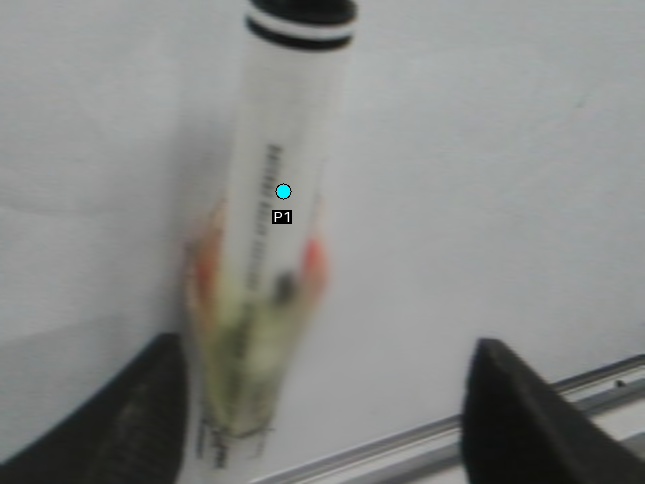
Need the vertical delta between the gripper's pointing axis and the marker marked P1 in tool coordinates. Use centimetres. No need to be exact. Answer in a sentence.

Offset is 3 cm up.

